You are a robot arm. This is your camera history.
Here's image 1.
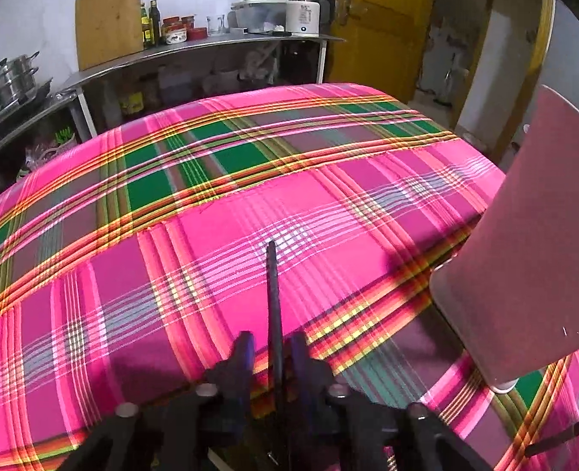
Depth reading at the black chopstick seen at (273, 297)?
approx. 13.3 centimeters
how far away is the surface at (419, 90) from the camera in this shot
approx. 274.4 centimeters
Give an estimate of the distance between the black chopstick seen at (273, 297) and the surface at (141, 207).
approx. 12.3 centimeters
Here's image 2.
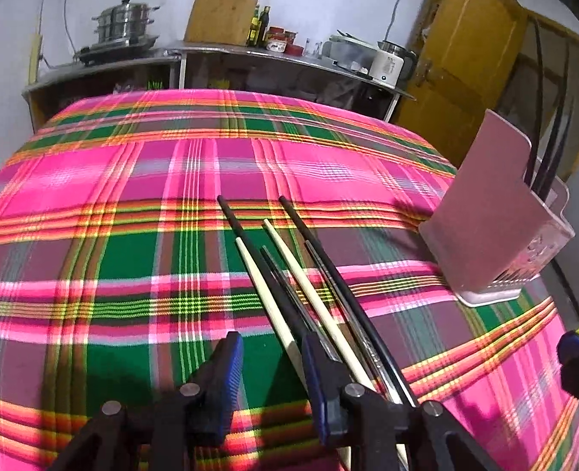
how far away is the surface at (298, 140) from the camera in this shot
approx. 29.9 centimeters
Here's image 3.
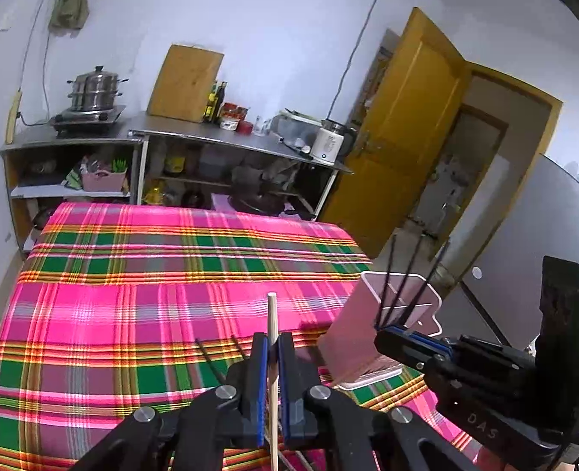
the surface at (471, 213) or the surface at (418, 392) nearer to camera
the surface at (418, 392)
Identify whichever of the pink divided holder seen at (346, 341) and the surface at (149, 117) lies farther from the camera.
the surface at (149, 117)
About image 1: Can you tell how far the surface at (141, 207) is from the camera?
approx. 17.5 centimeters
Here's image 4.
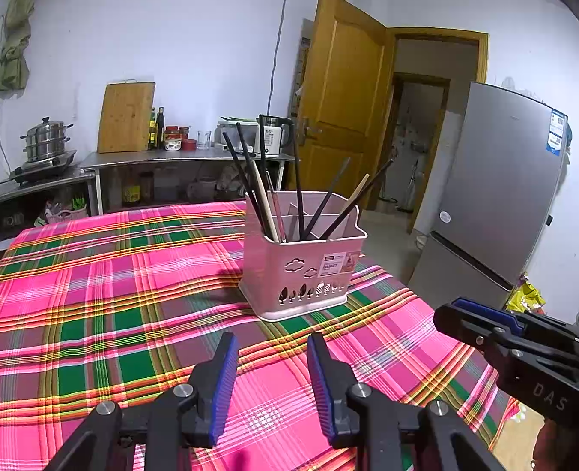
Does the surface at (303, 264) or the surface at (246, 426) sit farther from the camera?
the surface at (303, 264)
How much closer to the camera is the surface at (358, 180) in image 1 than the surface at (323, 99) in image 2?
119.4 centimeters
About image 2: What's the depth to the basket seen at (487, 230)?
approx. 16.4 centimeters
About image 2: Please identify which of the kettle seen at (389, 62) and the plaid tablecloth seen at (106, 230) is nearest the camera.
the plaid tablecloth
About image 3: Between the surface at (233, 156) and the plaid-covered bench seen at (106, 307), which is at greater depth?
the surface at (233, 156)
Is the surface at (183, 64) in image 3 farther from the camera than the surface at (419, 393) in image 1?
yes
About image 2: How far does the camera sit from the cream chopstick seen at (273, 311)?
approx. 13.6 centimeters
